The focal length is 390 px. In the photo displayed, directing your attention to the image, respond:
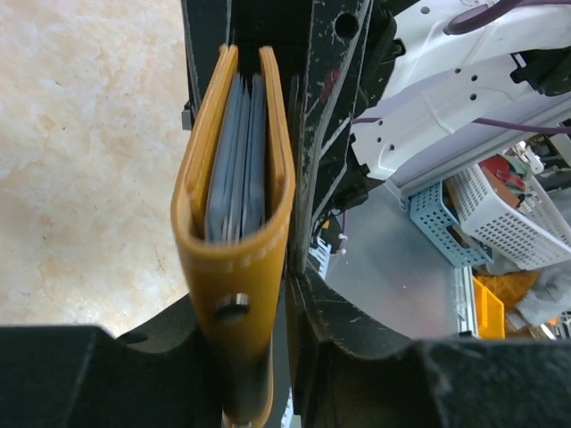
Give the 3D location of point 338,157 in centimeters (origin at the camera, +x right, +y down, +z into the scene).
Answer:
(2.3, -2.5, 17.2)

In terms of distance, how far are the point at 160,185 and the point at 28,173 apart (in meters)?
0.14

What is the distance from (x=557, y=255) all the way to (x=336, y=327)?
2.938 feet

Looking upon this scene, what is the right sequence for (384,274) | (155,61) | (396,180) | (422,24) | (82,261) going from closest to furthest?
(422,24) < (82,261) < (155,61) < (384,274) < (396,180)

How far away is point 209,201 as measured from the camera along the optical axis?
0.223 feet

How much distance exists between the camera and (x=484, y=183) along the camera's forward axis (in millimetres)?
793

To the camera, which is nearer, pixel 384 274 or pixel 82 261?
pixel 82 261

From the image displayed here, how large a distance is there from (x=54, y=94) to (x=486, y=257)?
2.920 feet

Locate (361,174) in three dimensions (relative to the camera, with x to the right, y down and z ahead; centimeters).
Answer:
(9.7, -5.1, 50.3)

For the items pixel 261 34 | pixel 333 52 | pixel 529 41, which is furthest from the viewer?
pixel 529 41

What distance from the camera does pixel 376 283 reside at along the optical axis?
2.263 feet

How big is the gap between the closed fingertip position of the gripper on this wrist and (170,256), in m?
0.31

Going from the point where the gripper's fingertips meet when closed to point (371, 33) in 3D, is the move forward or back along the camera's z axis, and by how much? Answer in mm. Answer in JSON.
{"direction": "forward", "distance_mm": 103}

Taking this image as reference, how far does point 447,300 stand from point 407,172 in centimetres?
29.6

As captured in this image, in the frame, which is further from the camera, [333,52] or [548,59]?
[548,59]

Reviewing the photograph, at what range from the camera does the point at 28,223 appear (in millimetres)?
338

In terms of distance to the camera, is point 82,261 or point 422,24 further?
point 82,261

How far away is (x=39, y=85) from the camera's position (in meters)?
0.40

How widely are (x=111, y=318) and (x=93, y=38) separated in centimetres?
35.8

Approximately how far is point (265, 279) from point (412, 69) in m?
0.29

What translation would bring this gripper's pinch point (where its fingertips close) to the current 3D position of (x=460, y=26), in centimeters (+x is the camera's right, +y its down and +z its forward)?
(14.0, -16.0, 14.5)

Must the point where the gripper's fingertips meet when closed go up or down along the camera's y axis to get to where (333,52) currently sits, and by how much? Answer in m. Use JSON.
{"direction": "up", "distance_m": 0.073}

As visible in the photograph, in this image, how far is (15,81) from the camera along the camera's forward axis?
38.4 cm

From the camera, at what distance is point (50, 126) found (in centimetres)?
39.1

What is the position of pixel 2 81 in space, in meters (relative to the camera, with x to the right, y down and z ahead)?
(-0.289, -0.135, 0.374)

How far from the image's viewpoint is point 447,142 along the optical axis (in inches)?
32.31

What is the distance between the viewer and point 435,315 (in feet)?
2.61
